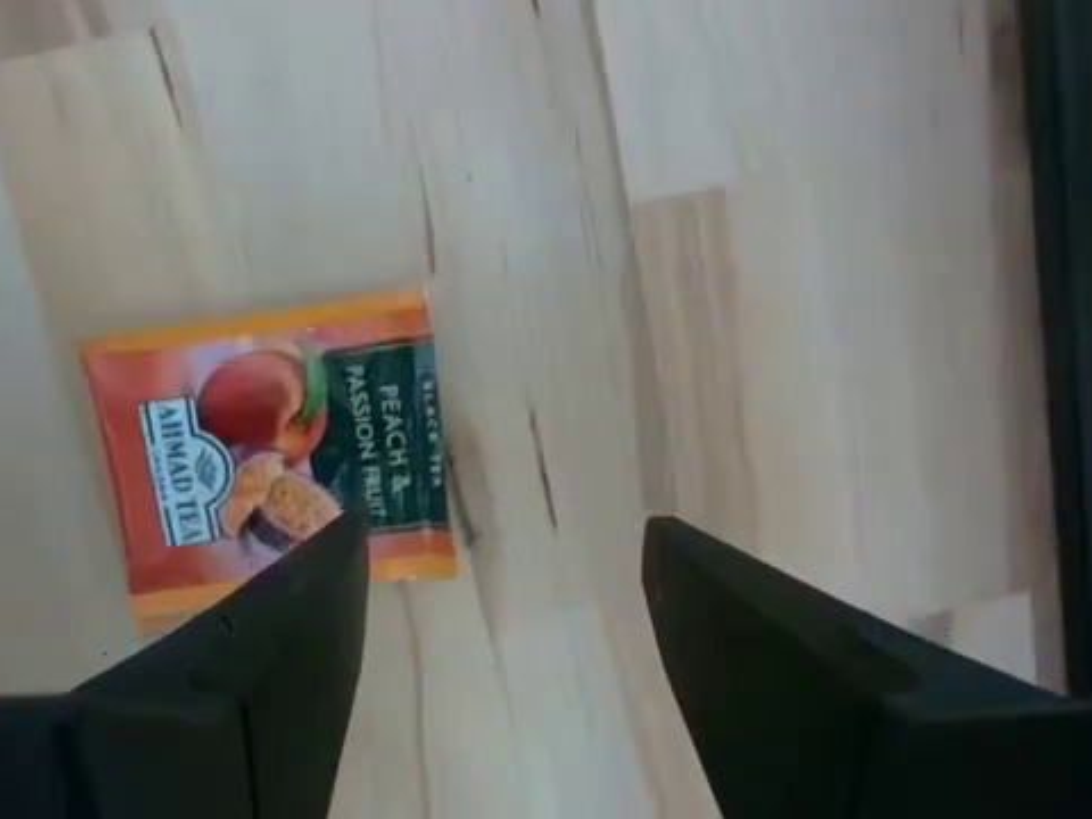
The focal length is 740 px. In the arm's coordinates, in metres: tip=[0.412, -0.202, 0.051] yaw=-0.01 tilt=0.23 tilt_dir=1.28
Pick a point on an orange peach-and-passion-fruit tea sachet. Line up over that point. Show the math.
Orange peach-and-passion-fruit tea sachet: at (269, 408)
Spot straight below the gripper: (467, 458)
Gap right in the image ≈ -0.044 m
Gap up in the image ≈ 0.013 m
Image right, in the arm's axes = (cos(yaw), sin(yaw)) = (cos(-0.01), sin(-0.01)) = (1.000, -0.010)
Image up, in the arm's axes = (-sin(yaw), cos(yaw)) = (0.010, 1.000)
Move = gap right × image right + gap up × image up = -0.044 × (1.000, -0.010) + 0.013 × (0.010, 1.000) = (-0.044, 0.013) m
New position = tip + move = (0.412, -0.202) + (-0.044, 0.013) = (0.368, -0.189) m
Length of the move = √((-0.044)² + 0.013²) = 0.046 m
Lined up before the move (within 0.02 m)? 0.046 ≥ 0.02, so no
